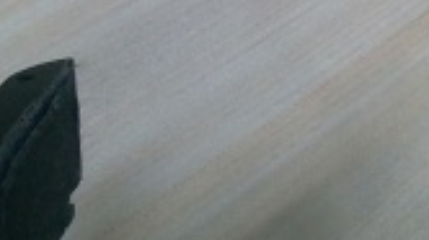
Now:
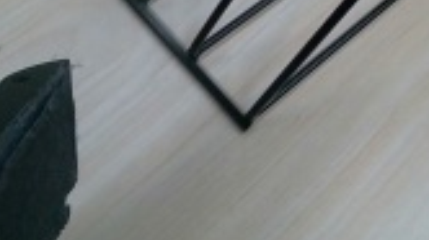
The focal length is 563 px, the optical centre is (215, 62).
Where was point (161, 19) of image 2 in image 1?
out of view
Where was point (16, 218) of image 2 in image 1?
on the gripper
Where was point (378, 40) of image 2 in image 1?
out of view
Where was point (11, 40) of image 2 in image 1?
out of view
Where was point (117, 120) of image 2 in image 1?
out of view
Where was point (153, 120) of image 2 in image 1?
out of view
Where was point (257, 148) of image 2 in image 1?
out of view
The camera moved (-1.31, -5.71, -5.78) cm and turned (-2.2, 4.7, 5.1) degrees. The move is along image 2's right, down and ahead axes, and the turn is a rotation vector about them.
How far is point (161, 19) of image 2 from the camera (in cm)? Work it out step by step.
In image 1: out of view, so can't triangulate
Depth ≈ 22.4 cm
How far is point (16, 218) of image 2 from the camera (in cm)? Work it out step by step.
In image 1: it moves with the camera, so can't triangulate
Depth ≈ 7.3 cm
